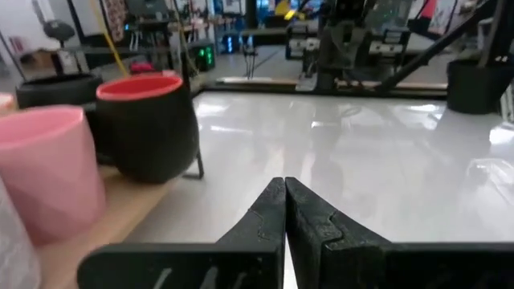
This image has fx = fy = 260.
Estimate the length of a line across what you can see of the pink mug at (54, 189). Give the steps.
Actual size ≈ 12.4 cm
Opposite edges: (34, 108), (66, 238)
Size in pixels = √((66 - 34)² + (238 - 108)²) = 134 px
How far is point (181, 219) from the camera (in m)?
0.307
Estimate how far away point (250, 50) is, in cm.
109.8
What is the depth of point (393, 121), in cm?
52.6
